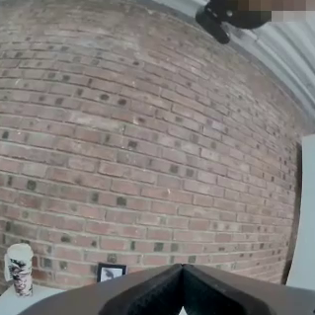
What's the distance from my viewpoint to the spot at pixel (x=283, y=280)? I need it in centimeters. 68.2 cm
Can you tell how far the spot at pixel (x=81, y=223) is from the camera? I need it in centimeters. 50.0 cm
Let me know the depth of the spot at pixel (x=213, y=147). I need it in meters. 0.728 m
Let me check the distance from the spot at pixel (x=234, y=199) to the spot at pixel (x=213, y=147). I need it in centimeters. 30.1 cm
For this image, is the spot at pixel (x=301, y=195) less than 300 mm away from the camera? no
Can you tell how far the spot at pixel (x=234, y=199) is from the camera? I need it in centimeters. 69.9 cm
